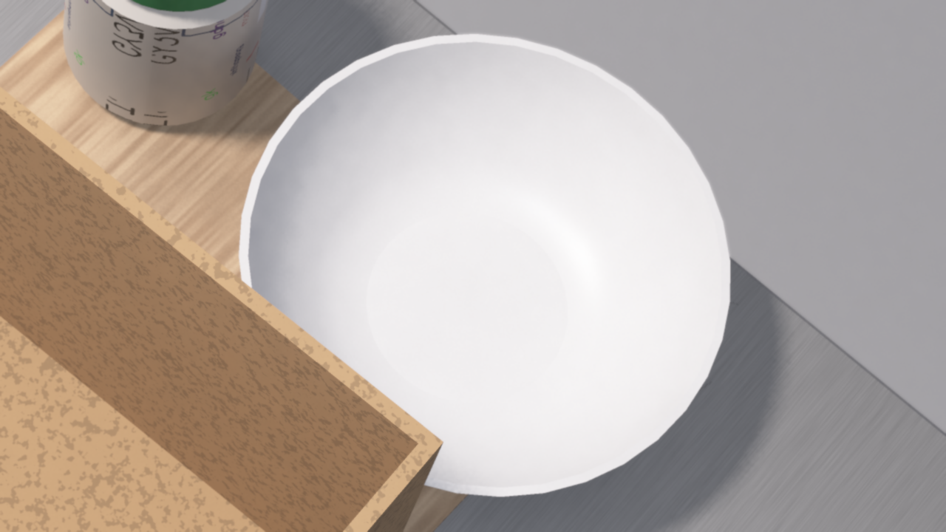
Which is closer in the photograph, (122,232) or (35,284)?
(122,232)

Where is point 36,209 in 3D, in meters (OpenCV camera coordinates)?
(-0.132, -0.017, 0.930)

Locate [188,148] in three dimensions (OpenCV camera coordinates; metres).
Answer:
(-0.100, -0.041, 1.071)

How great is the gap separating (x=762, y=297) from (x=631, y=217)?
59mm

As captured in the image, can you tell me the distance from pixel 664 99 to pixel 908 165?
17.9 centimetres

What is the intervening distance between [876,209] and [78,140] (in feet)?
3.784

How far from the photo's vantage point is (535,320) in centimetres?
106.3

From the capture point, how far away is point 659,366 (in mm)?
1038

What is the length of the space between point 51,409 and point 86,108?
11.2cm

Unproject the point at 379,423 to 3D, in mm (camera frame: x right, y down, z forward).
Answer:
(-27, 45, 874)

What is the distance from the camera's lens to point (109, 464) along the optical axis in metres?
1.024

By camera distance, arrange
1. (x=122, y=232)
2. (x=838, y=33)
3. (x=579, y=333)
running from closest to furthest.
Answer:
(x=122, y=232) < (x=579, y=333) < (x=838, y=33)

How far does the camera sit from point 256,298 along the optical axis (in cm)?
87.5

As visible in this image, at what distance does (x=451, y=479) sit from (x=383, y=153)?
128mm

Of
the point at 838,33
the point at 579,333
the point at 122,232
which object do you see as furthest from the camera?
the point at 838,33

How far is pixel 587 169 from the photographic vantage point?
42.10 inches

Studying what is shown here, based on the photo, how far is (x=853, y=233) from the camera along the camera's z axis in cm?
213.1

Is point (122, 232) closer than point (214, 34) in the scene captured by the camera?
Yes

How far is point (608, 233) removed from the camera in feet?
3.507

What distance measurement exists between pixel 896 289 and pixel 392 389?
44.21 inches

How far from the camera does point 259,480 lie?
3.236 feet

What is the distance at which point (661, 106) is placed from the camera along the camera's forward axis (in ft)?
7.037
